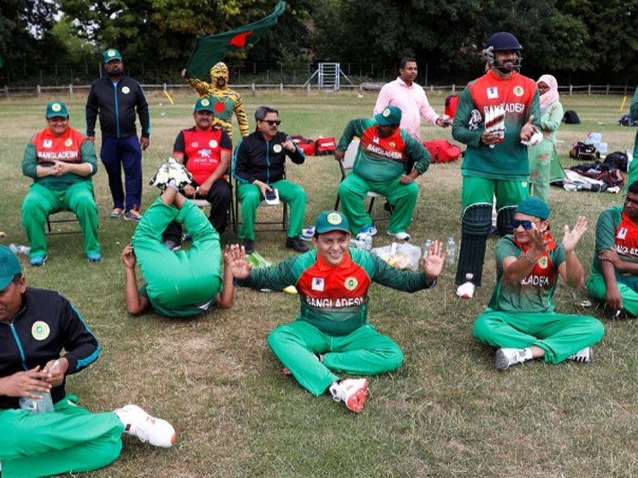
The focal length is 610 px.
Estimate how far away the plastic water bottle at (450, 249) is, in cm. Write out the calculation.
Opposite edges: (450, 236), (449, 266)
Physical span ≈ 34.1 cm
Span in pixels = √((450 - 449)² + (266 - 236)²) = 30 px
Depth = focal length · physical span / span in pixels = 610 · 34.1 / 30 = 693.4 cm
